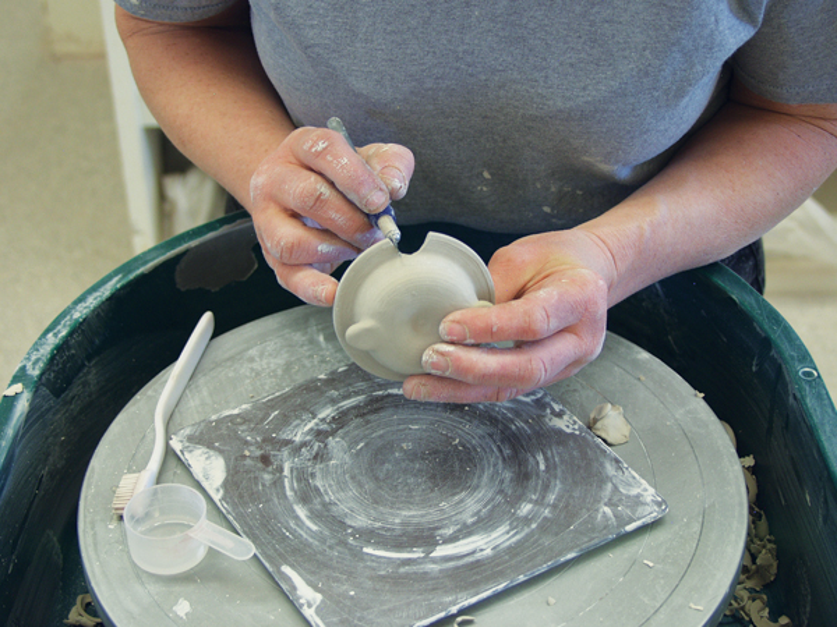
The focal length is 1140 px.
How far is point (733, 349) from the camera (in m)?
0.932
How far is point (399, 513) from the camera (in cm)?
75.4
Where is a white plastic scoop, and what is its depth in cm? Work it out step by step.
Pixel: (176, 531)
Opposite edges: (123, 516), (253, 552)
Size in pixels = √((253 − 123)² + (552 − 516)²) = 135 px
Physical size ≈ 8.6 cm
Depth = focal length × physical size / size in pixels = 1140 × 8.6 / 135 = 72.6 cm
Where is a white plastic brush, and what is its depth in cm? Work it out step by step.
Pixel: (165, 413)
Opposite edges: (120, 514), (209, 311)
Size in pixels = √((209 − 120)² + (514 − 311)²) = 222 px
Physical size ≈ 16.3 cm
Depth = focal length × physical size / size in pixels = 1140 × 16.3 / 222 = 83.7 cm
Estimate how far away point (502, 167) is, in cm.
90.1
